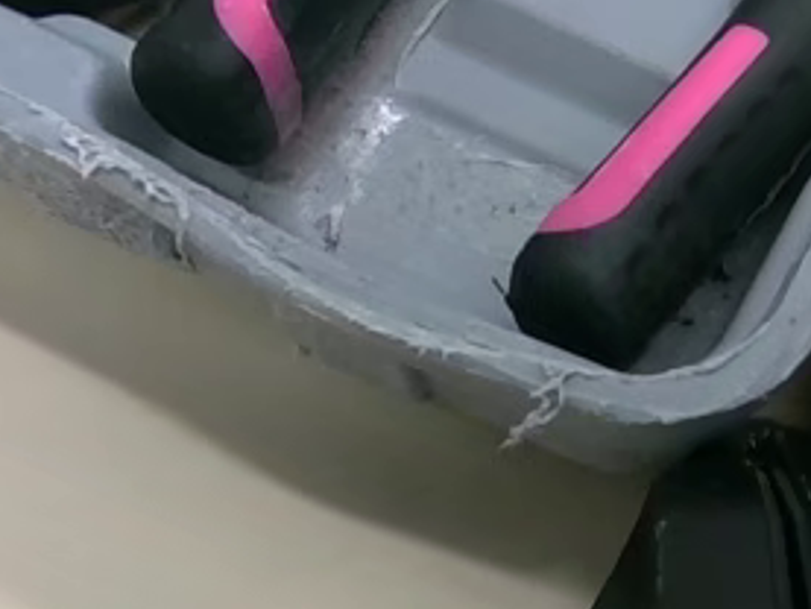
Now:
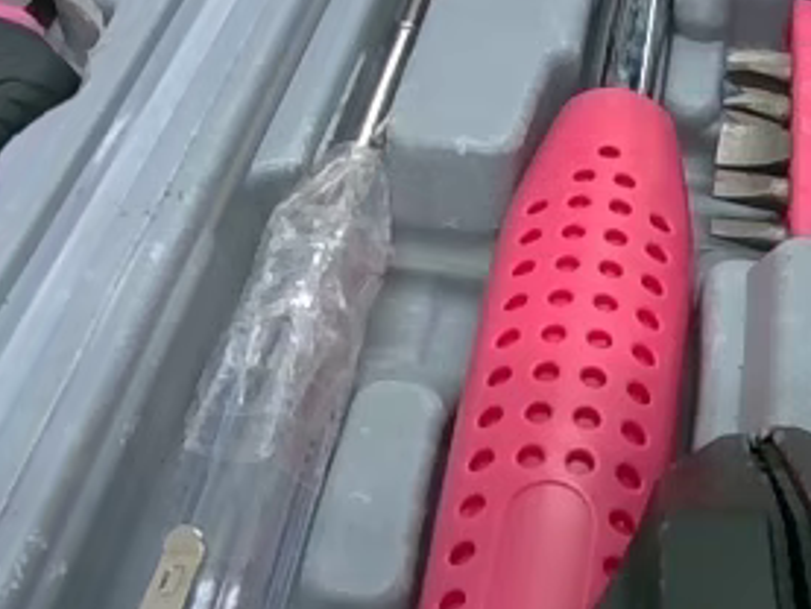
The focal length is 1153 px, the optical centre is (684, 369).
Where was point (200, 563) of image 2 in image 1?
moved
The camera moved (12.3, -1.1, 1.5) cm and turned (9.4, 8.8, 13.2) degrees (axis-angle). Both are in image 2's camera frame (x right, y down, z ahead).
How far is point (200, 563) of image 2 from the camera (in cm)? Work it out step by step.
In image 1: it moved, so can't triangulate
Depth ≈ 8.9 cm
